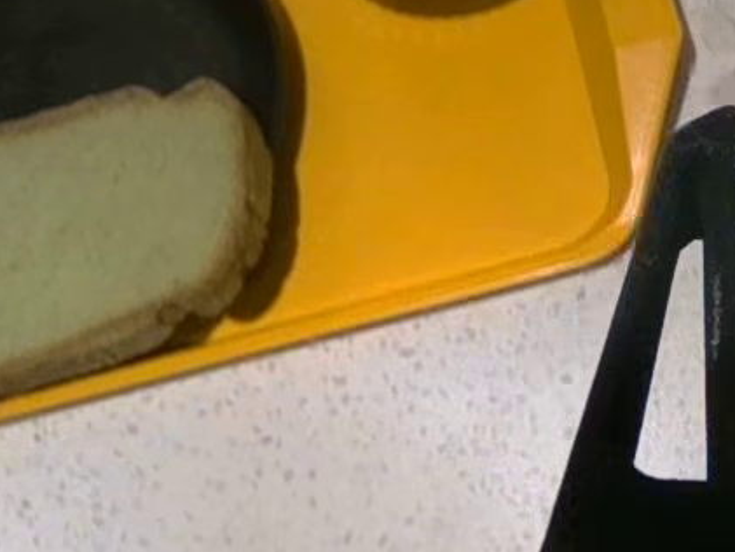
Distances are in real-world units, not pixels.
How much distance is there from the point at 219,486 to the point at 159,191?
0.101 m

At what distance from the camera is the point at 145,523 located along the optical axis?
408mm

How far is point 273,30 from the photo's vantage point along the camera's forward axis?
1.418 ft

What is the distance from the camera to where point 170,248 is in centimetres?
39.8

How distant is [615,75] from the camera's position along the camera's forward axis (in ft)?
1.248

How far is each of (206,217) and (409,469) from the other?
0.352 ft

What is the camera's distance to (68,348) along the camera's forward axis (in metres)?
0.397

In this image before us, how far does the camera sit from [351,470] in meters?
0.391

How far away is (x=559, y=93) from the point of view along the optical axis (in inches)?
16.16

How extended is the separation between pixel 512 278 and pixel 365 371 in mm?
61

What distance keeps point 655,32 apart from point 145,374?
209mm

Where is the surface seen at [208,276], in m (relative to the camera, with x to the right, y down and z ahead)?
(-0.048, 0.000, 0.389)

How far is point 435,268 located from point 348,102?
7.7 centimetres

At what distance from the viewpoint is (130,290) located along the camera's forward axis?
1.302 ft

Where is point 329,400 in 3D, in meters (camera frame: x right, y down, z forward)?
(-0.010, 0.042, 0.401)

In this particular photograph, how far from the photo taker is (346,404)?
399mm

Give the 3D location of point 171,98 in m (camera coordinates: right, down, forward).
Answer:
(-0.066, -0.064, 0.424)

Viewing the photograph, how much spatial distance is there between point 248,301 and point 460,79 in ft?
0.363
